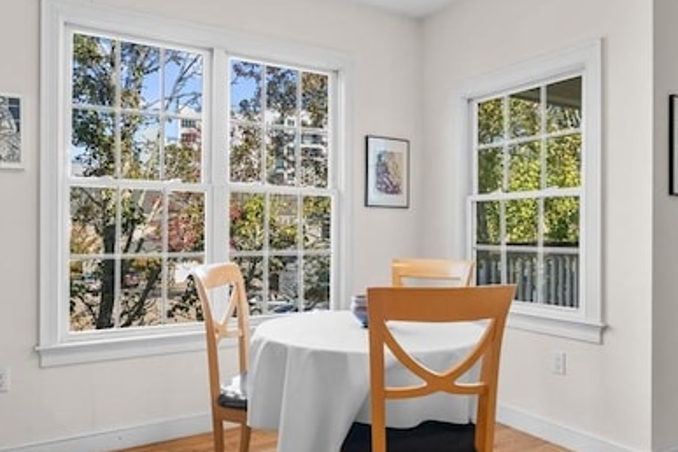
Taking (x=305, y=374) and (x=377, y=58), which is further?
(x=377, y=58)

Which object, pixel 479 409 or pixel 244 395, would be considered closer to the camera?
pixel 479 409

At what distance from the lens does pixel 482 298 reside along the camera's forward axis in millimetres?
1708

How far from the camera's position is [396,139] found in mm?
4103

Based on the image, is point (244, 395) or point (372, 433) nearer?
point (372, 433)

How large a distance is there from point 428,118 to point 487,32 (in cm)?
72

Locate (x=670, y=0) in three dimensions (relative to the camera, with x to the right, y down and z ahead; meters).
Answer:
(1.61, -1.10, 2.95)

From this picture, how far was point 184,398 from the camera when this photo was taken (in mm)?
3182

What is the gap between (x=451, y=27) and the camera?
4026 mm

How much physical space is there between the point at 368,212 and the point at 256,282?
0.93 metres

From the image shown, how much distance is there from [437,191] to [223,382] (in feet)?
6.56

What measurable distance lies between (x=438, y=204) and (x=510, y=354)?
113 centimetres

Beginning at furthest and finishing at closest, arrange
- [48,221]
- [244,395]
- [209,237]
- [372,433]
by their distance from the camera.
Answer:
[209,237]
[48,221]
[244,395]
[372,433]

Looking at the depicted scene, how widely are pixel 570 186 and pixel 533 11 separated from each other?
1052mm

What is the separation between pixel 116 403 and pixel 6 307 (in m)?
0.76

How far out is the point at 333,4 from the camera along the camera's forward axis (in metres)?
3.80

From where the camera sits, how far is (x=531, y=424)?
3.41 m

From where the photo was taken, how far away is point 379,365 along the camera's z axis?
1.69 m

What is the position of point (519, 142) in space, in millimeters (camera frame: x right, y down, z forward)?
(1110, -518, 3673)

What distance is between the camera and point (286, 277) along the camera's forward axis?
145 inches

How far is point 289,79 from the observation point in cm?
371

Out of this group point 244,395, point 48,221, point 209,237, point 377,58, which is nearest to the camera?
point 244,395

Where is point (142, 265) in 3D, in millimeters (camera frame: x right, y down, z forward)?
(-1111, 222, 3151)
